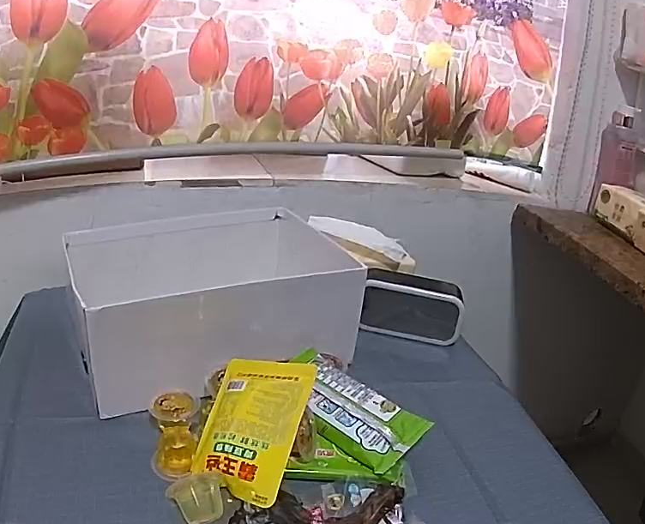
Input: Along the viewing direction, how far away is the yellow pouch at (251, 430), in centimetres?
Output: 40.1 cm
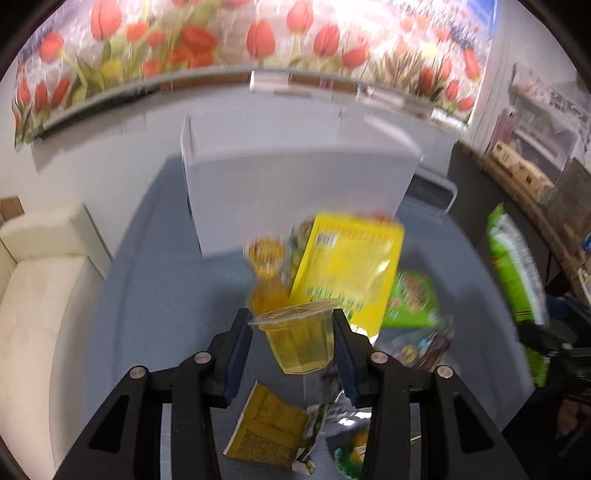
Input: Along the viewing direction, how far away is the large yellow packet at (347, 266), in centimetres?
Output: 19.0 cm
